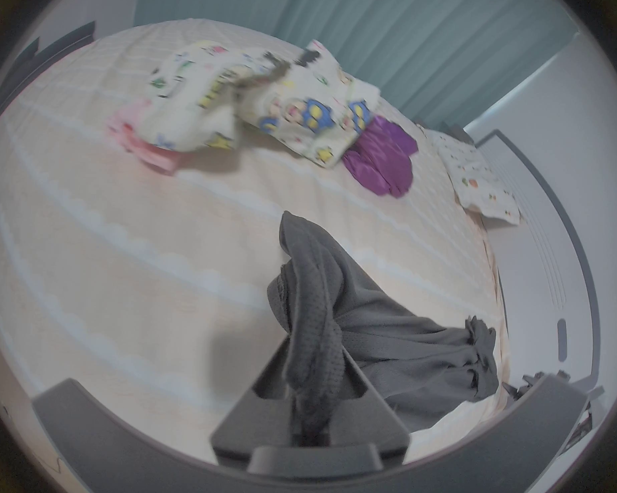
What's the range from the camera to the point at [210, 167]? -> 14 centimeters.
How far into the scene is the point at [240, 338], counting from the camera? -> 11 centimeters.
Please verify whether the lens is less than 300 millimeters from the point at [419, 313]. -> Yes.
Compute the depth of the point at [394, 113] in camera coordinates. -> 67 centimeters.
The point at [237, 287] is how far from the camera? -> 12 centimeters.
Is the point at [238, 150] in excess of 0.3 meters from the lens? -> No.
